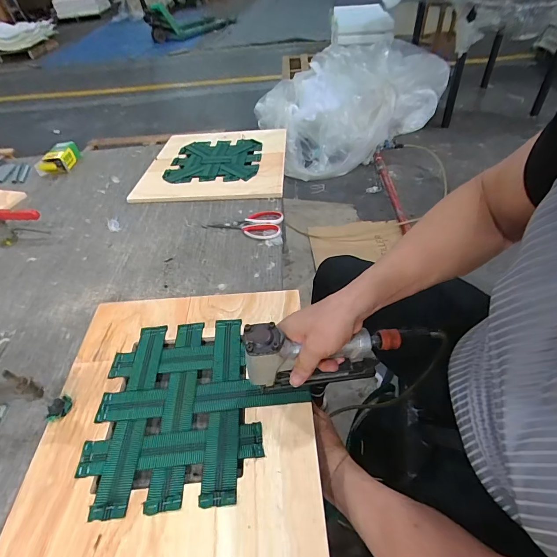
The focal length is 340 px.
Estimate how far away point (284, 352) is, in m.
0.456
